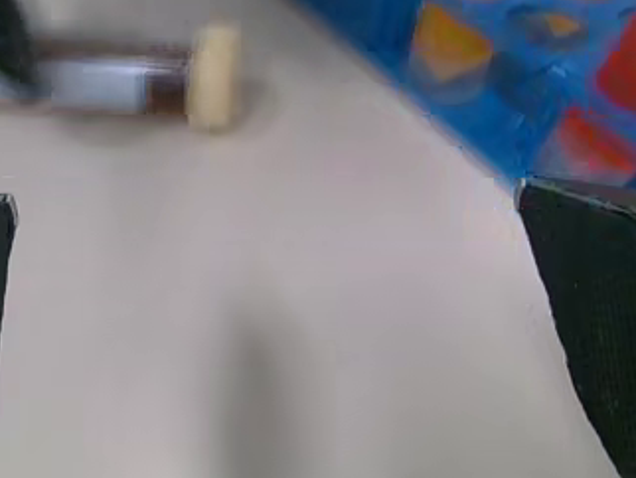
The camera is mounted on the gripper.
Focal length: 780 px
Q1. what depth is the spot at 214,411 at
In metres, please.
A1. 0.192 m

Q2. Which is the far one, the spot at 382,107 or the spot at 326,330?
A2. The spot at 382,107

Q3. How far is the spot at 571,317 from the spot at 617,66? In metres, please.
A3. 0.151 m

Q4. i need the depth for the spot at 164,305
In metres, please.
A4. 0.211 m

